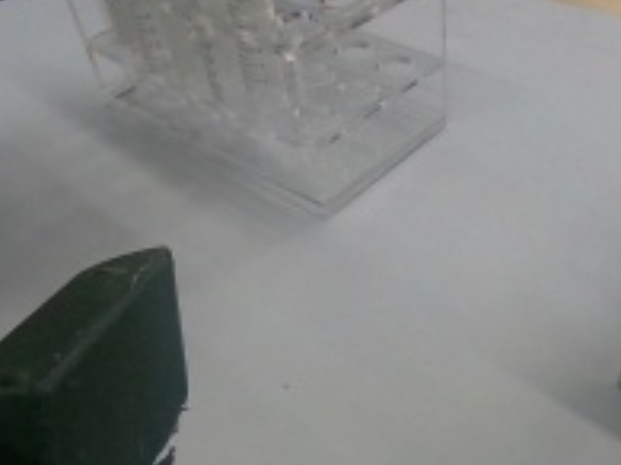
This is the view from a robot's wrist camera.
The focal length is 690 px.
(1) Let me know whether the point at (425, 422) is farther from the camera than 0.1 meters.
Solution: Yes.
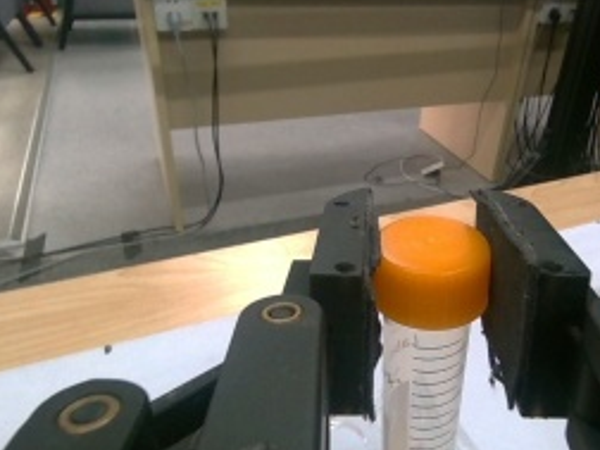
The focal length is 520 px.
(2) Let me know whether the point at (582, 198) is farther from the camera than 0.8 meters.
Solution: No.
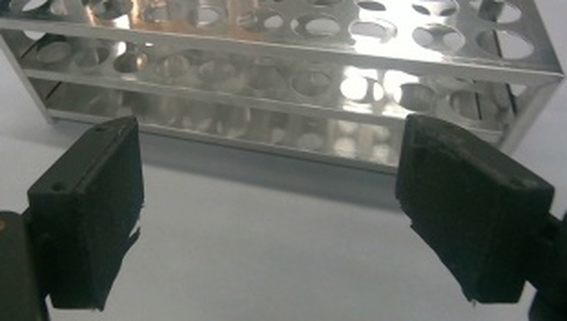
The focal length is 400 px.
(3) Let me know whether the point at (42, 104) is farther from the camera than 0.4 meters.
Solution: No.
